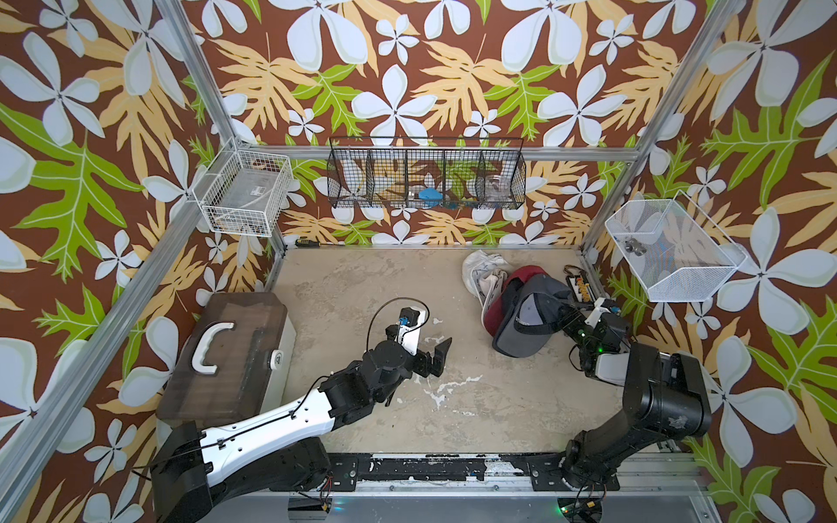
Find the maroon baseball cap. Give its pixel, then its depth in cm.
(496, 309), 94.2 cm
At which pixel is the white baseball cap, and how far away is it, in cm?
(482, 271), 113.7 cm
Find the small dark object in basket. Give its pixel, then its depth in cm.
(632, 244), 86.5 cm
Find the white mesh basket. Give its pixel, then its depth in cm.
(675, 251), 83.3 cm
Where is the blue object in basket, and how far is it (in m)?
(430, 195), 0.967 m
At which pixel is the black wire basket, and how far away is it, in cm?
(389, 172), 98.9 cm
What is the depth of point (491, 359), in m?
0.947
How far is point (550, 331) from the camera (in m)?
0.932
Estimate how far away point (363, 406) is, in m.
0.551
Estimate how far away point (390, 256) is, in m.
1.208
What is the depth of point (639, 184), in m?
0.983
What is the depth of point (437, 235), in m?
1.243
